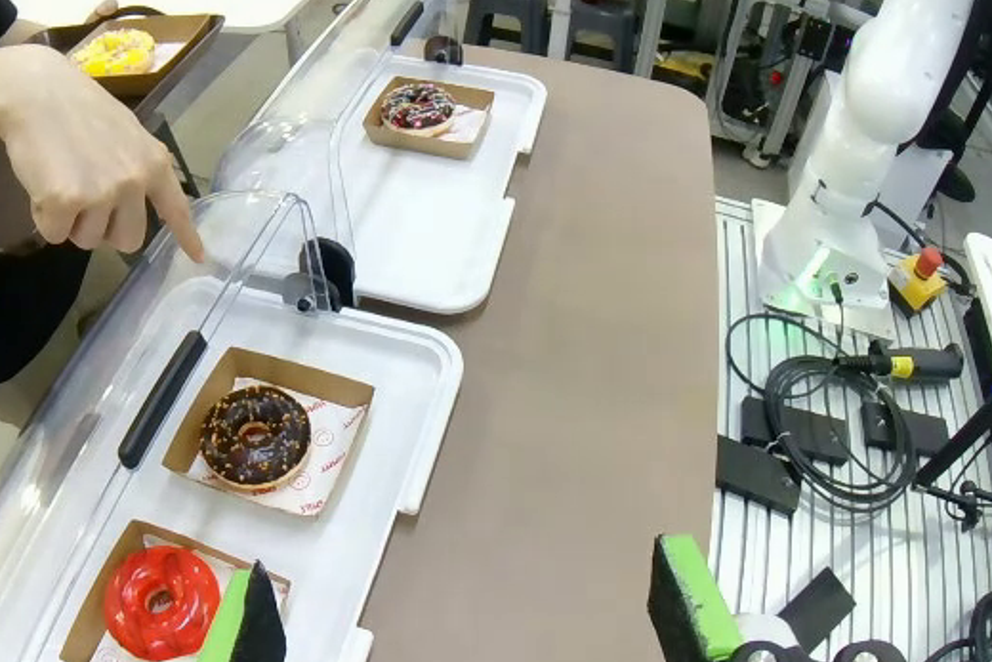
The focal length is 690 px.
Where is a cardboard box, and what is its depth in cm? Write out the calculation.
Location: (475, 98)
Endpoints: (371, 106), (488, 127)
Size in pixels = √((488 − 371)² + (127 − 106)²) = 119 px
Physical size ≈ 14.8 cm
Distance = focal length × physical size / size in pixels = 690 × 14.8 / 119 = 85.8 cm
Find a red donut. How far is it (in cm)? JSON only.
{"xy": [163, 594], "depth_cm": 47.9}
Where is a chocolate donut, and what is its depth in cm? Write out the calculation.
Location: (256, 430)
Endpoints: (201, 437), (310, 437)
Size in pixels = 310 − 201 = 109 px
Physical size ≈ 9.0 cm
Distance = focal length × physical size / size in pixels = 690 × 9.0 / 109 = 57.0 cm
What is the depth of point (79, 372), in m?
0.435
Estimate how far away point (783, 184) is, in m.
2.220
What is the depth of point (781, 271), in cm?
88.7
